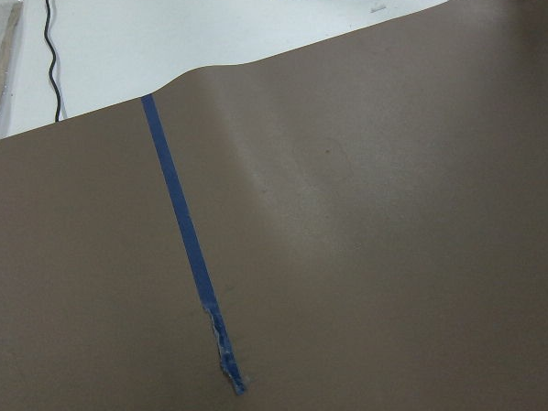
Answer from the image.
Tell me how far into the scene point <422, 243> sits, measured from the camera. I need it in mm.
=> around 293 mm
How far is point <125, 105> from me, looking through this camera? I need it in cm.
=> around 37.0 cm
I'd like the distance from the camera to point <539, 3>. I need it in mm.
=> around 402 mm
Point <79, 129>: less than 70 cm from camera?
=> yep
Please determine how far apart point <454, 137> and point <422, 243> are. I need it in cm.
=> around 9.8 cm
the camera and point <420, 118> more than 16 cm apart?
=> yep
